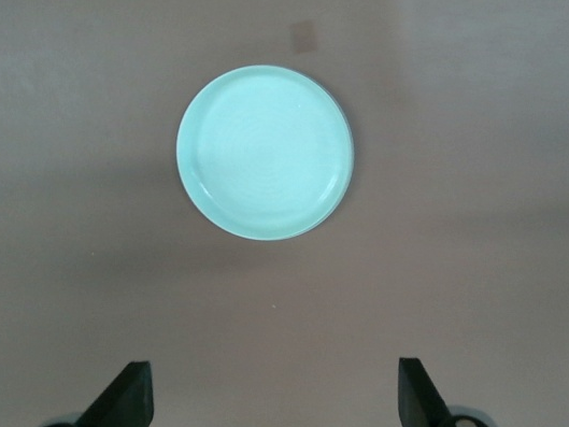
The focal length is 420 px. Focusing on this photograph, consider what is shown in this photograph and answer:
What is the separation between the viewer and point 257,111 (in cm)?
44.3

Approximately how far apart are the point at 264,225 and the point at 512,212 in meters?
0.282

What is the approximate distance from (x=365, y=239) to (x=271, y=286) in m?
0.125

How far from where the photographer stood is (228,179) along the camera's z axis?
0.465 metres

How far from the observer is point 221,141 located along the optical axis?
45.4 cm

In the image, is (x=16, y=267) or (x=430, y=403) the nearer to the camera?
(x=430, y=403)

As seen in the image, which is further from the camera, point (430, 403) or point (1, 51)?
point (1, 51)

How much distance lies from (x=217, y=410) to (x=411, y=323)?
10.98 inches

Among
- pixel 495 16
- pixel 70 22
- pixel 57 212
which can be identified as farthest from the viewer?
pixel 57 212

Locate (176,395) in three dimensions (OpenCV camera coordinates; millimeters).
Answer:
(-140, 238, 552)

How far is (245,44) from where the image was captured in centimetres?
42.6

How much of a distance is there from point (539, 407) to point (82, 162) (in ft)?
2.101

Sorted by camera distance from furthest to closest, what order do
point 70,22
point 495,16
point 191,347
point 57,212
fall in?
1. point 191,347
2. point 57,212
3. point 70,22
4. point 495,16

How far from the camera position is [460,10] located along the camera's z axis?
0.404 metres

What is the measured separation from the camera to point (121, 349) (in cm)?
53.6

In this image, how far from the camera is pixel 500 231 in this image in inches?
18.30

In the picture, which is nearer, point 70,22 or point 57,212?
point 70,22

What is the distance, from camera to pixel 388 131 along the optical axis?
1.450 feet

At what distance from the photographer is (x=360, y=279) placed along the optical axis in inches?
19.34

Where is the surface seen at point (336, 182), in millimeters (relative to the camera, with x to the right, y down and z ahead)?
(57, -34, 457)

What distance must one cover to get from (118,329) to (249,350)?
16.4 cm

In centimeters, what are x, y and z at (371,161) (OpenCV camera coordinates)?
(9.6, -5.7, 45.2)

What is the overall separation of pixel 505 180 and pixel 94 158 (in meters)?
0.455
